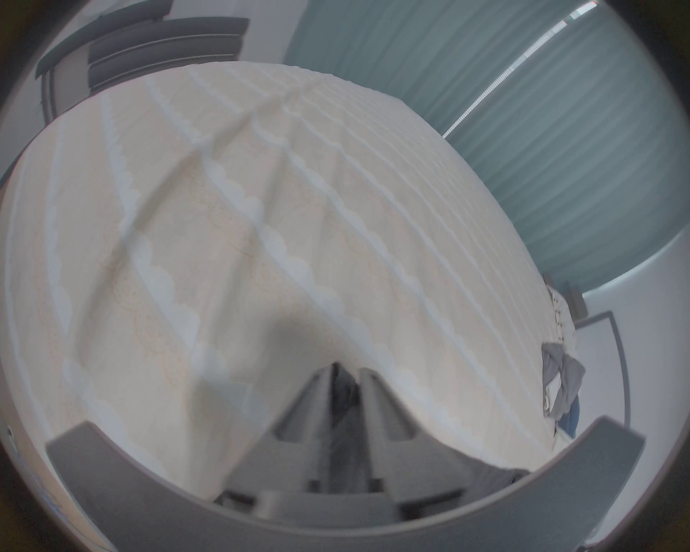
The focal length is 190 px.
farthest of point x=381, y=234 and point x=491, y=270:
Point x=491, y=270.
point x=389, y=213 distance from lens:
7.8 in.
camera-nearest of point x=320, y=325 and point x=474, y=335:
Point x=320, y=325.
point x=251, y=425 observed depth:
3.0 in.
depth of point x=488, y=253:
12.7 in.
